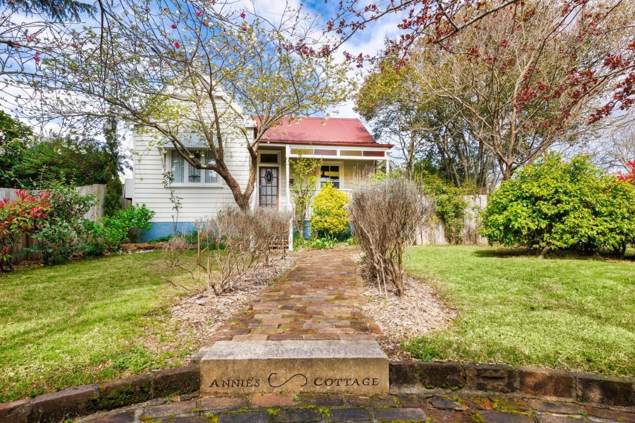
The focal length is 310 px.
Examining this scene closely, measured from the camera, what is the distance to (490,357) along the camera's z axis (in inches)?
116

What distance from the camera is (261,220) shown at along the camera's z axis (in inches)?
235

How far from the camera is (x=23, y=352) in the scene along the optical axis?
10.0ft

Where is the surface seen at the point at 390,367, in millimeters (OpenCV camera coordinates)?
(648, 1390, 2803)

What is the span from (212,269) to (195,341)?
3.99 m

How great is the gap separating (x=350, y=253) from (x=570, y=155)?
13.3 metres

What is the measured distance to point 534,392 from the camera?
269 centimetres

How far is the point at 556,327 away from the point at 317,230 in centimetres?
896

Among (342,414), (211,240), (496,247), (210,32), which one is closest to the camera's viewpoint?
(342,414)

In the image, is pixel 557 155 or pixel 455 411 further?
pixel 557 155

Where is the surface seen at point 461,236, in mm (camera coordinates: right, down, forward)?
(5730, 980, 12547)

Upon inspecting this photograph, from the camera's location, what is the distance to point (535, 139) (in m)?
15.9

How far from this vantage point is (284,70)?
32.5 feet

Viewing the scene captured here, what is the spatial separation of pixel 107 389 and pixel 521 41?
564 inches

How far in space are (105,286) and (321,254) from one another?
564cm

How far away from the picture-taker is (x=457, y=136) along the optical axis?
18.8 meters

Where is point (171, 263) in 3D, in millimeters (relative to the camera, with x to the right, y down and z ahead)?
(-2279, 811, 4922)

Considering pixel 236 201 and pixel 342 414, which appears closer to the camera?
pixel 342 414

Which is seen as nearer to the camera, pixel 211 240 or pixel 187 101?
pixel 211 240

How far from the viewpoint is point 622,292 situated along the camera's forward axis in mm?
4801

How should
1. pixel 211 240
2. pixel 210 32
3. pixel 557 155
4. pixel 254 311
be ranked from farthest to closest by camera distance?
pixel 557 155, pixel 210 32, pixel 211 240, pixel 254 311

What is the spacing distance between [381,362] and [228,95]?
10.1 metres

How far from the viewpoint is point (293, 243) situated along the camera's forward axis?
1158 cm
